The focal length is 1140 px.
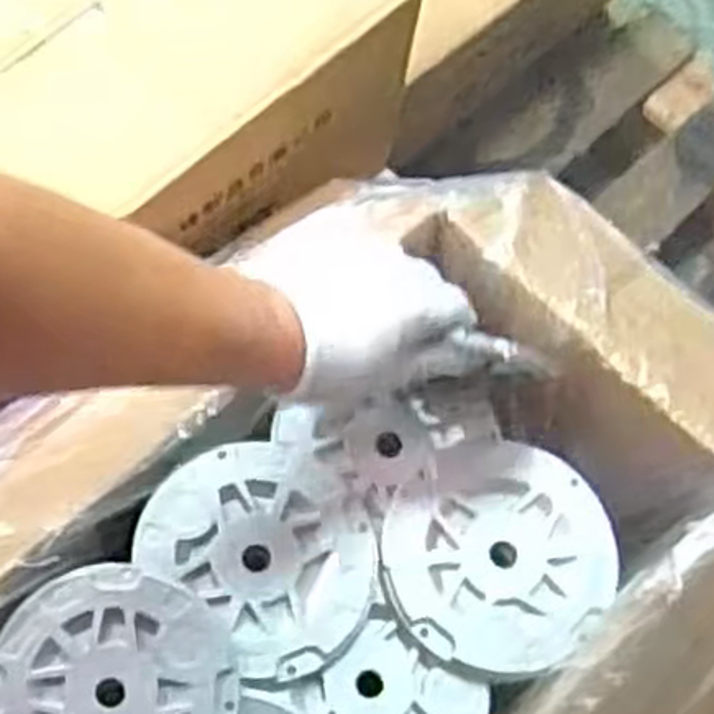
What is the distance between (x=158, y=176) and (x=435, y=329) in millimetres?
226

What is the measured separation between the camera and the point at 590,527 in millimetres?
687

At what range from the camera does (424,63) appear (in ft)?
3.531

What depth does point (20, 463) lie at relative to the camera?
66.1cm

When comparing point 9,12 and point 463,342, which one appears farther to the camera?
point 9,12

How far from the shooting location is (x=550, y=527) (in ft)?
2.237

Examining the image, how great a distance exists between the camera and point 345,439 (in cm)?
69.5

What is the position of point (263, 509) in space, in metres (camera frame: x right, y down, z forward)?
(-0.055, 0.089, 0.658)

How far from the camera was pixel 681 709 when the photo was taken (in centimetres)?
65.7

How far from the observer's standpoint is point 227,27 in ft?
2.510

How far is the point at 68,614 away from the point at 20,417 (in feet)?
0.486

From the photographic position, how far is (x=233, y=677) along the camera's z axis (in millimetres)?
611

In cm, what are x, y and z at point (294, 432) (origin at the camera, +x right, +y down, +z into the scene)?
(-3.8, 4.6, 68.5)

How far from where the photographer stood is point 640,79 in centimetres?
133.5

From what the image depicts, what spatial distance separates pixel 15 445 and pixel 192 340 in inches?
9.86

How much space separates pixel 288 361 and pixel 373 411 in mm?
178

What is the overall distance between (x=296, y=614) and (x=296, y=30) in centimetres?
38.0

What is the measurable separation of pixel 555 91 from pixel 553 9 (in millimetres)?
113

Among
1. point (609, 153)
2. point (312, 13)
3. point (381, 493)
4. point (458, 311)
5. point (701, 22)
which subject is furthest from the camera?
point (701, 22)

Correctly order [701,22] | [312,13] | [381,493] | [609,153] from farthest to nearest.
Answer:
[701,22] > [609,153] > [312,13] > [381,493]

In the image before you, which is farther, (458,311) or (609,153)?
(609,153)

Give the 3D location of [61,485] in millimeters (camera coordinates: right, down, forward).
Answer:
(-168, 73, 635)

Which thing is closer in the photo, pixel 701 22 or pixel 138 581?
pixel 138 581
